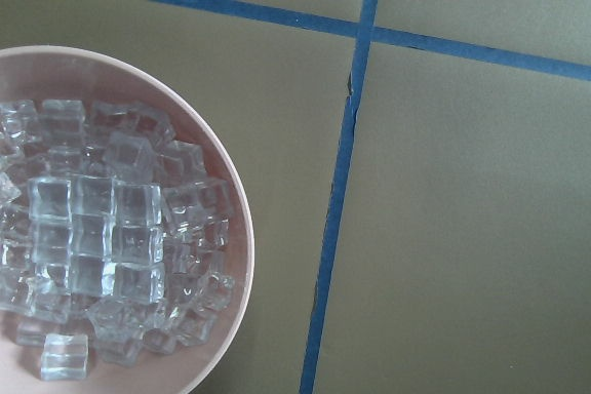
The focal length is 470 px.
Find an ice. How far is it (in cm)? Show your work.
Position in the image: (65, 356)
Edges: (64, 335), (64, 379)
Span in the image = 379 - 335 = 44 px
Physical span ≈ 2.7 cm
Distance from the camera = focal length * physical span / span in the image = 470 * 2.7 / 44 = 28.8 cm
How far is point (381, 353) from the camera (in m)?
0.354
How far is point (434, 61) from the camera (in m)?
0.333
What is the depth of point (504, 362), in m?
0.360
